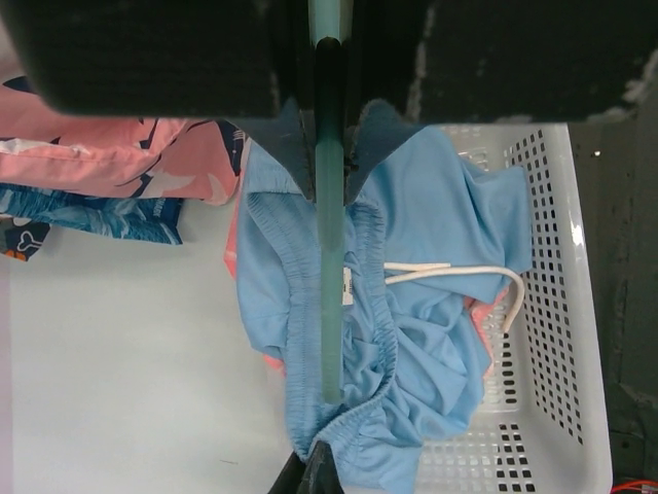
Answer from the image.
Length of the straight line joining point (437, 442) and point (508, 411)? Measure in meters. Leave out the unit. 0.079
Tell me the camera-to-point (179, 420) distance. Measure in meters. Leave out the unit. 0.527
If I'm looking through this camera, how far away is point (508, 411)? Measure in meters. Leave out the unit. 0.397
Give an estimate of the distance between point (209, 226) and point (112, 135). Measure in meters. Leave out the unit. 0.201
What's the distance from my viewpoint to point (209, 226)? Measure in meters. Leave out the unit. 0.501
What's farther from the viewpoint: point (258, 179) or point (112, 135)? point (112, 135)
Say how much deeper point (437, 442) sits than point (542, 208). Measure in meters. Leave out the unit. 0.063
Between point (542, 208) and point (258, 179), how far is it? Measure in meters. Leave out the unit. 0.227
